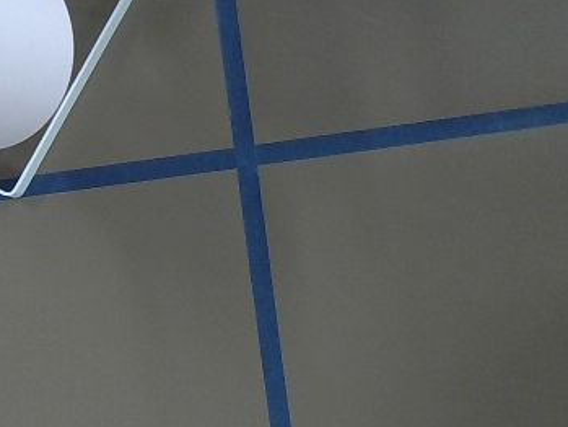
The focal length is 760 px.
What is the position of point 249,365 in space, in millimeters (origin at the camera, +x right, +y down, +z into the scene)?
(-16, 73, 359)

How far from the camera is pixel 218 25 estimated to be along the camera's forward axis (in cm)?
36.6

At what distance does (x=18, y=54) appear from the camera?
0.24 meters

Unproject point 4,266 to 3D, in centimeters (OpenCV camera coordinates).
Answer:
(-13.4, 2.5, 35.0)

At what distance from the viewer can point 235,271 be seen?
1.184 ft

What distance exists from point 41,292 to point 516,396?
232 mm

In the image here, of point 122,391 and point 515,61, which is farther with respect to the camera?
point 515,61

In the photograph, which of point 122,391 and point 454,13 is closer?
point 122,391

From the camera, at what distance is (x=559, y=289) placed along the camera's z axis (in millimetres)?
375

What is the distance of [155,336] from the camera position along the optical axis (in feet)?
1.17

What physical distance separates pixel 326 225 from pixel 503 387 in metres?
0.11

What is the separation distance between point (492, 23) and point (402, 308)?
0.14 metres

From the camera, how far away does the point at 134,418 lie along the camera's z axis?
353mm

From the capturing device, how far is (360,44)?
0.37 metres

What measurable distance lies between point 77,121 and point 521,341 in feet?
0.77

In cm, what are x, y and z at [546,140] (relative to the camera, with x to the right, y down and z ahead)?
(12.2, -3.3, 37.8)

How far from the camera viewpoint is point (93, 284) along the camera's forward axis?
13.93 inches

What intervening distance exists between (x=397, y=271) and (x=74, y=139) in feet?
0.55

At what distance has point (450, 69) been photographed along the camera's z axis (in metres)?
0.38

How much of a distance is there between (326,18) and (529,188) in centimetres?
12.5
